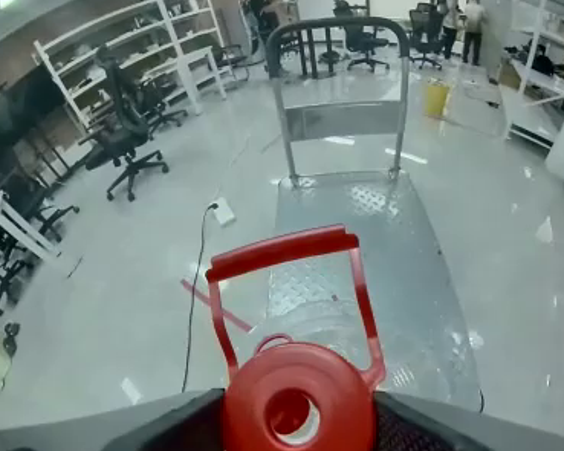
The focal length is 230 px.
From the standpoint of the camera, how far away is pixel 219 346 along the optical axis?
85.4cm

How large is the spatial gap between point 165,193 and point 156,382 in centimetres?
140.4

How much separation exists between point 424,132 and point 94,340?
2.757 metres

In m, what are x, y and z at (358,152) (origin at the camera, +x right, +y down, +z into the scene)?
(0.535, -0.542, 1.633)

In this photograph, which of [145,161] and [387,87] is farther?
[387,87]

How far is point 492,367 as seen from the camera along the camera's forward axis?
1.842 ft

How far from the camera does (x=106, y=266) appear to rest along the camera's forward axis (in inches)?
54.24

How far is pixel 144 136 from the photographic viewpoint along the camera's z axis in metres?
1.823

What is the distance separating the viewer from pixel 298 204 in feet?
3.448

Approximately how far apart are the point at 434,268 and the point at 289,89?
10.217 ft

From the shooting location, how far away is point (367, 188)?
40.79 inches

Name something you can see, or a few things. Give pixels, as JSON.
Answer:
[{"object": "red cap", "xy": [295, 421]}]

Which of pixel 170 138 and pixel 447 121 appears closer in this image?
pixel 447 121

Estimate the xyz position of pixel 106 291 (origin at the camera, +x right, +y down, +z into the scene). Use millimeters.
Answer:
(-1097, 349, 1224)

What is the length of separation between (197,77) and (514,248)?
16.482ft

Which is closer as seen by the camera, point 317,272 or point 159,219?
point 317,272

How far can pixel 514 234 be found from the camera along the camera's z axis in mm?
941

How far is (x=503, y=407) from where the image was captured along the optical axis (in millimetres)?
449
